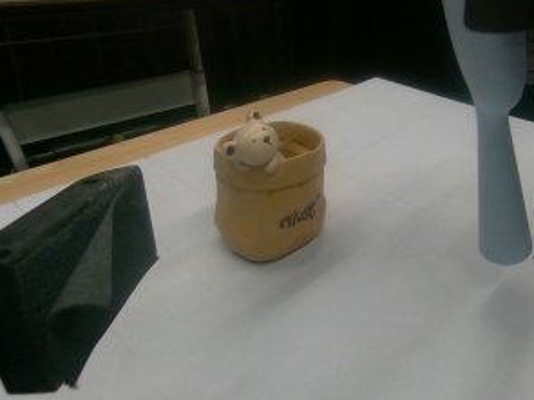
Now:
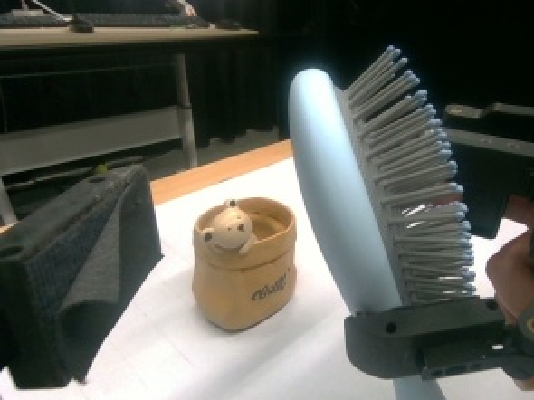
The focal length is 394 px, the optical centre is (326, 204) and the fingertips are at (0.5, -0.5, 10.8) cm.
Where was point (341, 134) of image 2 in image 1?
out of view
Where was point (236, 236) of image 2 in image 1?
[261, 149]
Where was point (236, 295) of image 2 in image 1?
[262, 221]
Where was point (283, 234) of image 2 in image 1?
[312, 153]
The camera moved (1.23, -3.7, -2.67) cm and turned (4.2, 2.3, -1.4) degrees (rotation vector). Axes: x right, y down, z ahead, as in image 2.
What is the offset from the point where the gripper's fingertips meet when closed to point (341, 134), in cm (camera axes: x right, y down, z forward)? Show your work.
In image 1: out of view, so can't triangulate
Estimated depth ≈ 9.6 cm
Right of the camera = (x − centre x) × depth / focal length = (341 − 326) × 9.6 / 394 = 0.4 cm
Down from the camera = (y − centre y) × depth / focal length = (134 − 204) × 9.6 / 394 = -1.7 cm
From the fingertips = (right, down, depth) − fingertips = (0.4, -1.7, 9.6) − (0.5, -0.5, 10.8) = (-0.1, -1.2, -1.2) cm
Between the fingers? maybe
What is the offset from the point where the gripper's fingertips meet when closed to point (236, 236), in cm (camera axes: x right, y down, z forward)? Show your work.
In image 1: (261, 149)
Lens distortion: small
Corrected for the turn = (261, 149) rotated by (-4.2, -2.3, 1.4) degrees = (246, 176)
Parallax in y = 176 − 236 = -60 px
Pixels from centre = 176 − 204 = -28 px
Depth = (focal length × move down − pixels from centre × move ahead) / parallax = (394 × (-3.7) − (-28) × (-2.67)) / (-60) = (-1457.8 − 74.76) / (-60) = -1532.56 / (-60) = 25.5 cm
Right of the camera = (x − centre x) × depth / focal length = (236 − 326) × 25.5 / 394 = -5.8 cm
Down from the camera = (y − centre y) × depth / focal length = (236 − 204) × 25.5 / 394 = 2.1 cm
From the fingertips = (right, down, depth) − fingertips = (-5.8, 2.1, 25.5) − (0.5, -0.5, 10.8) = (-6.3, 2.6, 14.7) cm
Between the fingers? no
